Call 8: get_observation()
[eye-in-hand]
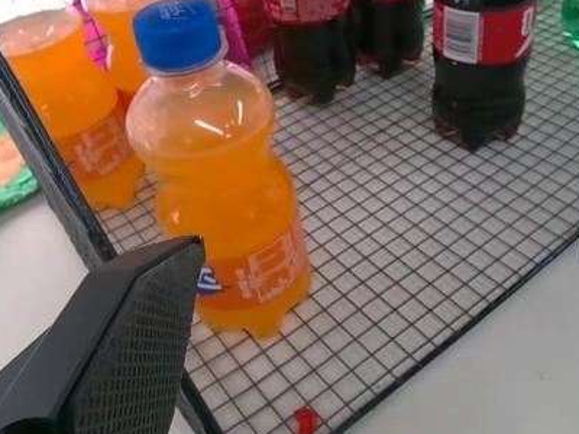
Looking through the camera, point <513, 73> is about 323 mm away.
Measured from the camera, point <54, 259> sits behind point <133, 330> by 276 mm.
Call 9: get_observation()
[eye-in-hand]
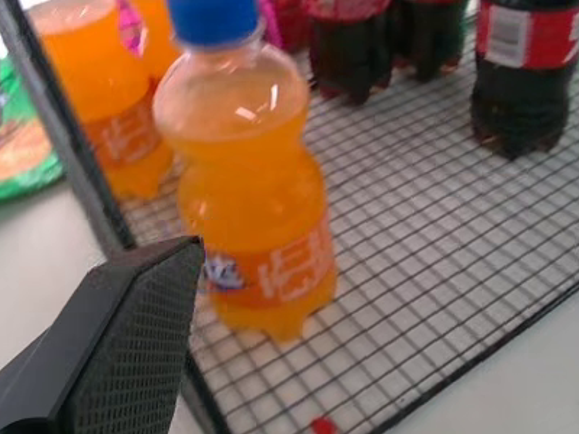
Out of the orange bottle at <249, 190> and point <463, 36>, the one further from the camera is point <463, 36>.
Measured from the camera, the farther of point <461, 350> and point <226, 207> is point <461, 350>.
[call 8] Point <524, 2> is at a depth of 297 mm.
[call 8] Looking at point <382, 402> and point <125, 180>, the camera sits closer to point <382, 402>.
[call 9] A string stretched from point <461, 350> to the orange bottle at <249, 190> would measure 123 mm.
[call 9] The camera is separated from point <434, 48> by 406 mm.
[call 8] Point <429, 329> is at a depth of 275 mm.
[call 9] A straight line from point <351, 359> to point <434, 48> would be 251 mm long.
